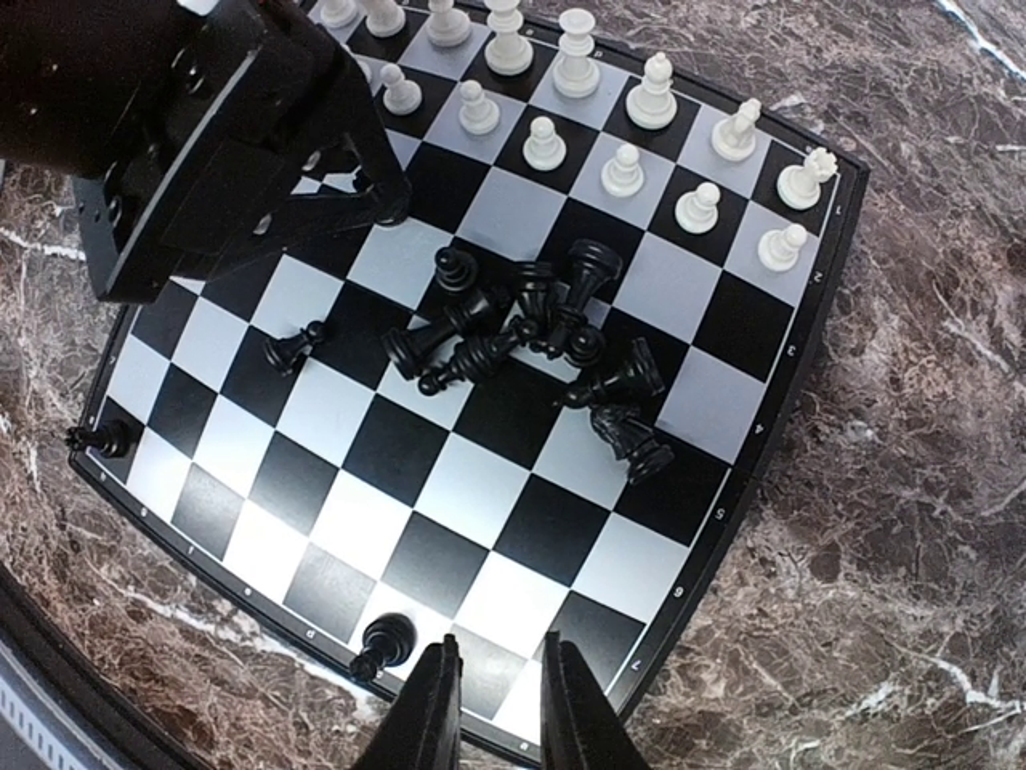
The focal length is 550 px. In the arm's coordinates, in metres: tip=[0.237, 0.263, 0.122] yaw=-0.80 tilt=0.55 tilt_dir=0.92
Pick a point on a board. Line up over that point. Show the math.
Board: pixel (332, 496)
Spot straight below the gripper: (526, 558)
Gap right in the picture ≈ -0.072 m
Gap up in the picture ≈ 0.021 m
Picture right, in the arm's axes = (cos(yaw), sin(yaw)) = (cos(-0.80), sin(-0.80)) = (0.697, -0.717)
Picture up, in the arm's axes = (-sin(yaw), cos(yaw)) = (0.717, 0.697)
Move = gap right × picture right + gap up × picture up = -0.072 × (0.697, -0.717) + 0.021 × (0.717, 0.697) = (-0.035, 0.066) m
New position = tip + move = (0.237, 0.263) + (-0.035, 0.066) = (0.202, 0.329) m
Length of the move = √((-0.035)² + 0.066²) = 0.075 m
Lined up to begin with (within 0.02 m)? 0.075 ≥ 0.02, so no
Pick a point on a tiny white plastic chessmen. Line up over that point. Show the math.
Tiny white plastic chessmen: pixel (778, 244)
Spot straight below the gripper: (526, 558)
Gap right in the picture ≈ 0.093 m
Gap up in the picture ≈ 0.109 m
Picture right, in the arm's axes = (cos(yaw), sin(yaw)) = (cos(-0.80), sin(-0.80)) = (0.697, -0.717)
Picture up, in the arm's axes = (-sin(yaw), cos(yaw)) = (0.717, 0.697)
Move = gap right × picture right + gap up × picture up = 0.093 × (0.697, -0.717) + 0.109 × (0.717, 0.697) = (0.143, 0.009) m
New position = tip + move = (0.237, 0.263) + (0.143, 0.009) = (0.380, 0.272) m
Length of the move = √(0.143² + 0.009²) = 0.143 m
Lined up to begin with (within 0.02 m)? 0.143 ≥ 0.02, so no
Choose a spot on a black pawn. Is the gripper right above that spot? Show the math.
Black pawn: pixel (390, 637)
Spot straight below the gripper: (526, 558)
Gap right in the picture ≈ -0.049 m
Gap up in the picture ≈ -0.030 m
Picture right, in the arm's axes = (cos(yaw), sin(yaw)) = (cos(-0.80), sin(-0.80)) = (0.697, -0.717)
Picture up, in the arm's axes = (-sin(yaw), cos(yaw)) = (0.717, 0.697)
Move = gap right × picture right + gap up × picture up = -0.049 × (0.697, -0.717) + (-0.030) × (0.717, 0.697) = (-0.056, 0.014) m
New position = tip + move = (0.237, 0.263) + (-0.056, 0.014) = (0.181, 0.277) m
Length of the move = √((-0.056)² + 0.014²) = 0.058 m
Lined up (within 0.02 m)? 0.058 ≥ 0.02, so no
